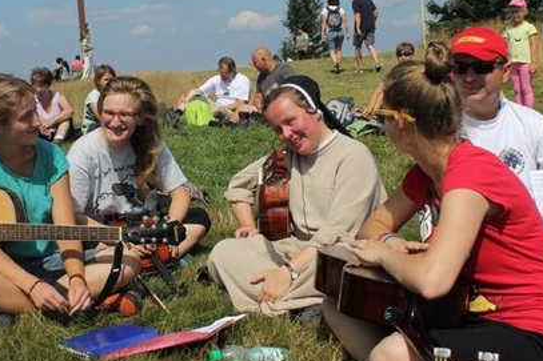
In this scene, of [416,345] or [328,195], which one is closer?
[416,345]

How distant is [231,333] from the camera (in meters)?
3.69

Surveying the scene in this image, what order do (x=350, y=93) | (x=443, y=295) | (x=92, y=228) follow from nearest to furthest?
(x=443, y=295)
(x=92, y=228)
(x=350, y=93)

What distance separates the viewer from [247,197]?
477 cm

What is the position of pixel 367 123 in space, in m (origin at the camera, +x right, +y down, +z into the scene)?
(1.26, -0.76, 9.97)

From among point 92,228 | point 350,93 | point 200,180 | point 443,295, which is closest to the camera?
point 443,295

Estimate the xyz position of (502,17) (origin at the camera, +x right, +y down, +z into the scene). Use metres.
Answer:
(10.48, -7.43, 34.84)

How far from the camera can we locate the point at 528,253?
2.90 metres

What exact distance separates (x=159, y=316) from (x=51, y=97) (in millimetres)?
8514

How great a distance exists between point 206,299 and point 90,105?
724 centimetres

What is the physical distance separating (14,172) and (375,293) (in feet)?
7.71

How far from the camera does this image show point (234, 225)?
637cm

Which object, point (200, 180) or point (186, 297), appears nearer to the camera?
point (186, 297)

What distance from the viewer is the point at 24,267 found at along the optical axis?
4274 mm

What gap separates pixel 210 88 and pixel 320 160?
956 centimetres

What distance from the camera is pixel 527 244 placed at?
289 centimetres

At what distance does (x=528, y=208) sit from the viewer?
112 inches

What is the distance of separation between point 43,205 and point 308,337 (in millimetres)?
1746

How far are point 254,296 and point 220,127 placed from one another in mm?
8014

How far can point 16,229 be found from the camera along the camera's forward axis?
404cm

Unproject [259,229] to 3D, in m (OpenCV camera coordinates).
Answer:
(-0.07, 0.29, 4.41)

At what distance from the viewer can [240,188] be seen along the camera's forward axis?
190 inches

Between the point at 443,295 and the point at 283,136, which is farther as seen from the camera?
the point at 283,136
